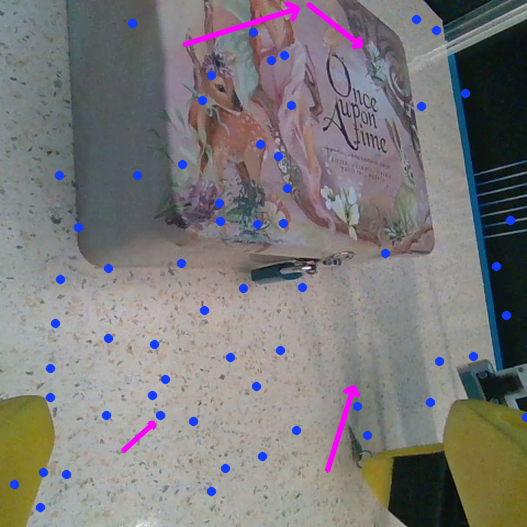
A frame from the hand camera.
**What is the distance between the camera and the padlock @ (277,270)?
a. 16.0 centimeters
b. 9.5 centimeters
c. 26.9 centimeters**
c

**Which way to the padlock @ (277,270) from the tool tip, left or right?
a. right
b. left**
a

